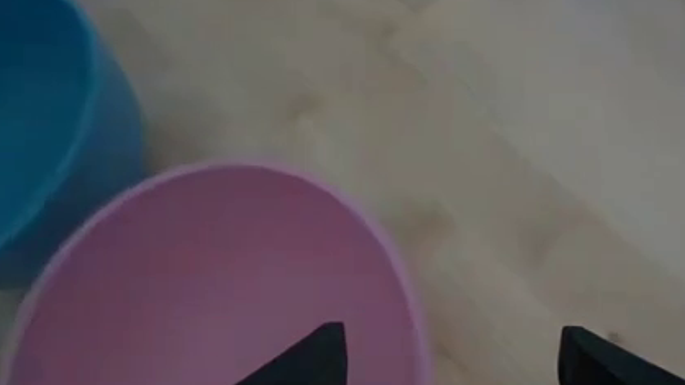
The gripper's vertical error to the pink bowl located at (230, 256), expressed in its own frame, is 2 cm down.
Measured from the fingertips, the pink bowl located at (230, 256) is 14 cm away.
